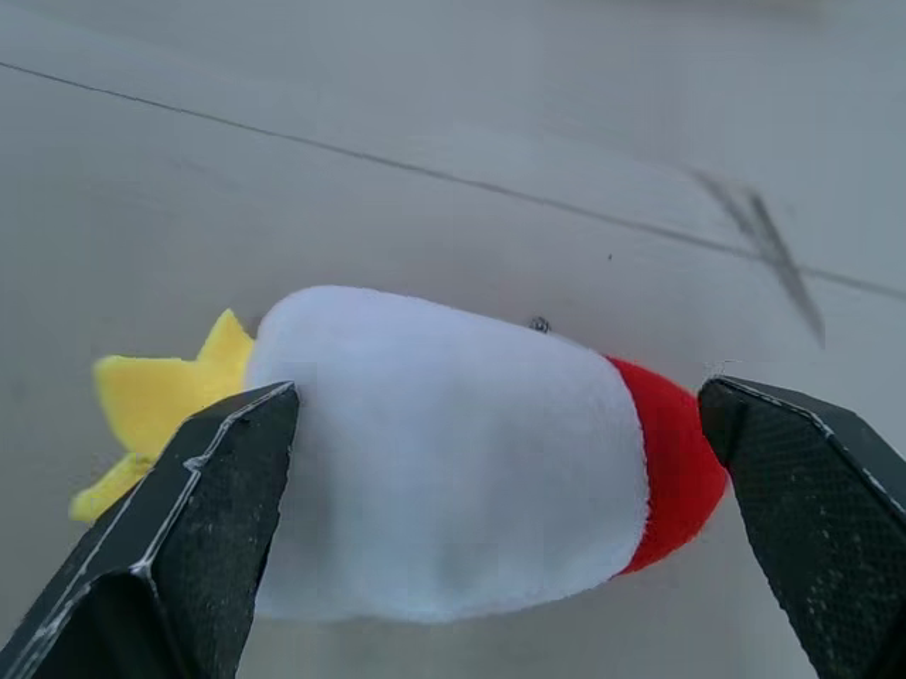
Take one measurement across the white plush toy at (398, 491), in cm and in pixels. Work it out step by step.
Physical size ≈ 5.7 cm
Edge pixels: (377, 615), (431, 303)
Size in the image = √((431 − 377)² + (615 − 303)²) = 317 px
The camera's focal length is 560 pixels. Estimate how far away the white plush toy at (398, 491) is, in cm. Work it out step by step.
Distance = focal length × physical size ÷ size in the image = 560 × 5.7 ÷ 317 = 10.1 cm
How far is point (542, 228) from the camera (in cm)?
15.8
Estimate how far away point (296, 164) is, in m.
0.157
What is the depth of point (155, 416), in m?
0.109
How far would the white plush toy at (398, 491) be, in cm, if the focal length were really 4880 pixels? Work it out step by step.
Distance = focal length × physical size ÷ size in the image = 4880 × 5.7 ÷ 317 = 87.7 cm
